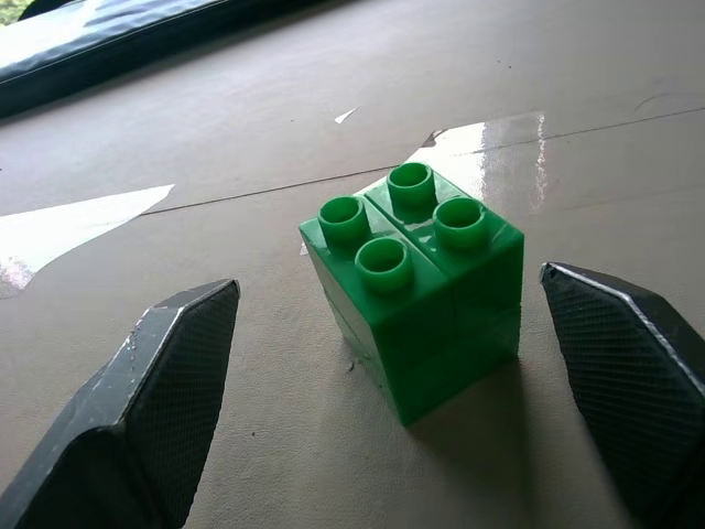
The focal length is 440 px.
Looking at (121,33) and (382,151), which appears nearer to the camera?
(382,151)

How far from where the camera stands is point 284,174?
0.617 ft

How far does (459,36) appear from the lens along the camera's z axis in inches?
9.80

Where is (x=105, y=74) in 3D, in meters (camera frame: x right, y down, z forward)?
(-0.188, -0.146, 0.328)

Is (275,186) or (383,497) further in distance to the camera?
(275,186)

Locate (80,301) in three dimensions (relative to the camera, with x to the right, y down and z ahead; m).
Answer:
(-0.101, 0.013, 0.160)

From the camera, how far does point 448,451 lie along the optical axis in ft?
0.303

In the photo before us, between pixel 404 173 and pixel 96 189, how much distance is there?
19.1 centimetres

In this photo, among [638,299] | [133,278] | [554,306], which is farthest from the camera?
[133,278]

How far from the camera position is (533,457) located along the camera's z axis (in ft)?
0.287

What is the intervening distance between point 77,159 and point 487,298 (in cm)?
25.9

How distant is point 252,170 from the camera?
0.196 meters

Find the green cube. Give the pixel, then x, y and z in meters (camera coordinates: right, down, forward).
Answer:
[424, 291], at (0.013, 0.004, 0.076)

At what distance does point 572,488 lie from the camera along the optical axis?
0.269 ft

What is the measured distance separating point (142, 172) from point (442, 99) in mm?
153

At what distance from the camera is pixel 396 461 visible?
3.67 inches

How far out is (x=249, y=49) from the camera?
0.311 m
